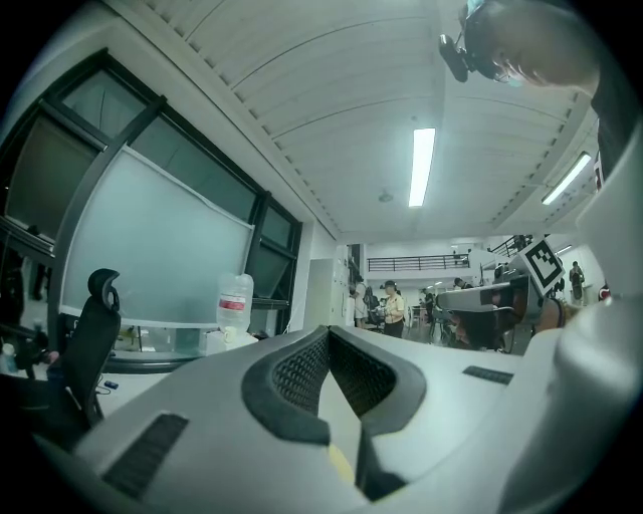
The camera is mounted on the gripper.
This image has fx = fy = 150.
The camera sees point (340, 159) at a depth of 1.69 meters.
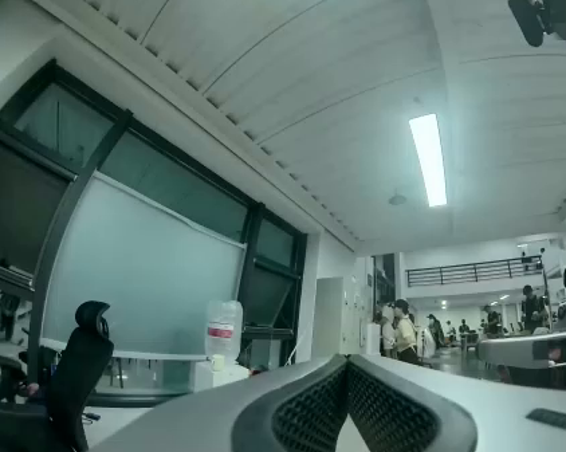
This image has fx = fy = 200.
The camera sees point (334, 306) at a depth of 2.24 meters.
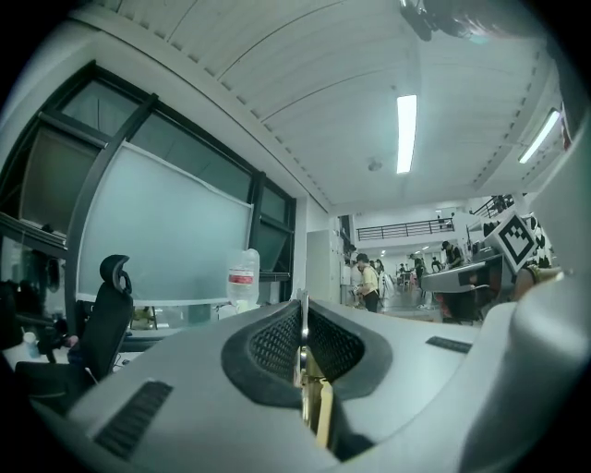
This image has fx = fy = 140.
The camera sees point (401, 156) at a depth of 1.34 meters.
